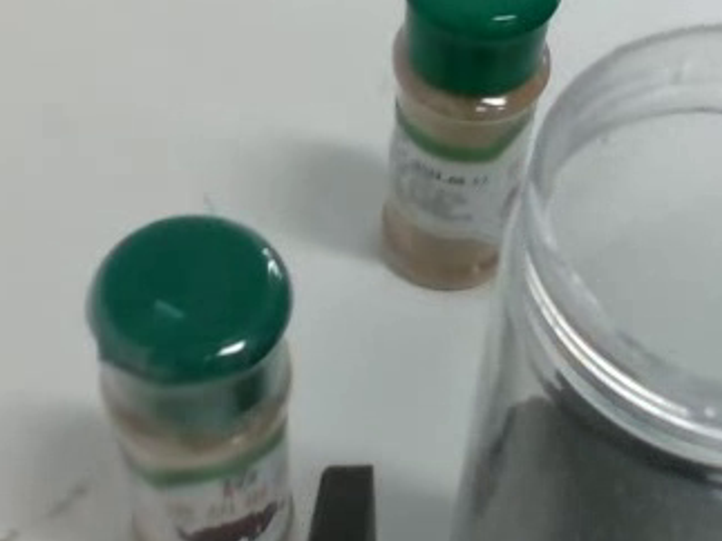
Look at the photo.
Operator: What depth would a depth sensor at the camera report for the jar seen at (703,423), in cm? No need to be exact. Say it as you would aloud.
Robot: sixteen centimetres
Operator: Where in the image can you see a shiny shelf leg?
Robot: no shiny shelf leg visible
